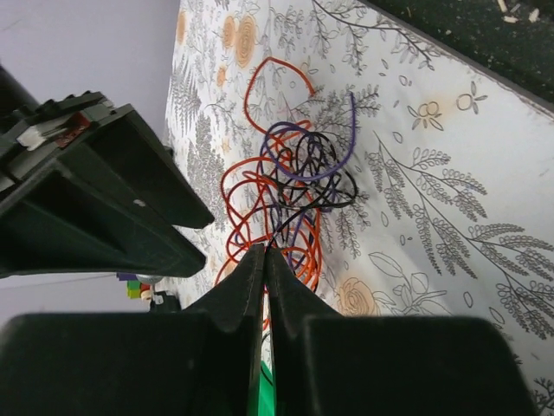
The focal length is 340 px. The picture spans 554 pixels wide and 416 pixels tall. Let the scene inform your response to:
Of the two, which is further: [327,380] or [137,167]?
[137,167]

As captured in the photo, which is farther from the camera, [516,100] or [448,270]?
[448,270]

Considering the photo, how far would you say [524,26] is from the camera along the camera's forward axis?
0.116m

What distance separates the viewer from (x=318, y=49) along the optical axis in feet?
0.630

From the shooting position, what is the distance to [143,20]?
1.582 feet

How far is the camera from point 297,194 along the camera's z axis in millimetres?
213

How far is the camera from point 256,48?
0.258 metres

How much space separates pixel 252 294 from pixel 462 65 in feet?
0.355

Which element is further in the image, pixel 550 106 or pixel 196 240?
pixel 196 240

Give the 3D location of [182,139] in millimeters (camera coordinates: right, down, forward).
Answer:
(-118, -97, 457)

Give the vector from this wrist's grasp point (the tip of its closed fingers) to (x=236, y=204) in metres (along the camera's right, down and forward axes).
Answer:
(-0.028, -0.024, 0.155)

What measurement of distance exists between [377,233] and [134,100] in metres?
0.519

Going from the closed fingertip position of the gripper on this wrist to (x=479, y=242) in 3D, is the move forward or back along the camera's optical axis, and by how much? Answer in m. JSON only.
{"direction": "back", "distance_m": 0.032}

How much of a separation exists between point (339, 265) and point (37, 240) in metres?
0.145

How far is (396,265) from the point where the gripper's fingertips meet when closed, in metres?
0.058

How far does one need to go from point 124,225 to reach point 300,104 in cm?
12.6

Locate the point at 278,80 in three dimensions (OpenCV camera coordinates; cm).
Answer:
(0.6, -9.0, 23.3)

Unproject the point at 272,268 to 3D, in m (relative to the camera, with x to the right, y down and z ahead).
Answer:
(0.001, 0.018, 0.109)

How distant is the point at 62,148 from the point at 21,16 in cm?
42.9

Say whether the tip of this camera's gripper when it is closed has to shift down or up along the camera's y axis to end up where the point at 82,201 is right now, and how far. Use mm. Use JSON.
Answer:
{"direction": "up", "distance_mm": 22}

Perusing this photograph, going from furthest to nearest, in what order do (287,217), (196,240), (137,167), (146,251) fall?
(196,240) → (287,217) → (137,167) → (146,251)

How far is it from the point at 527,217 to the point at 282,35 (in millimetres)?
183

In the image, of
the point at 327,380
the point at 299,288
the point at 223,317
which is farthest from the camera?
the point at 299,288

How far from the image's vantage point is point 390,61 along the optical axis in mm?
148

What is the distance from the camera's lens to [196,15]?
1.256ft

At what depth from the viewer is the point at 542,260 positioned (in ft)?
0.333

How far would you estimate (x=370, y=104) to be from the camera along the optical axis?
160 mm
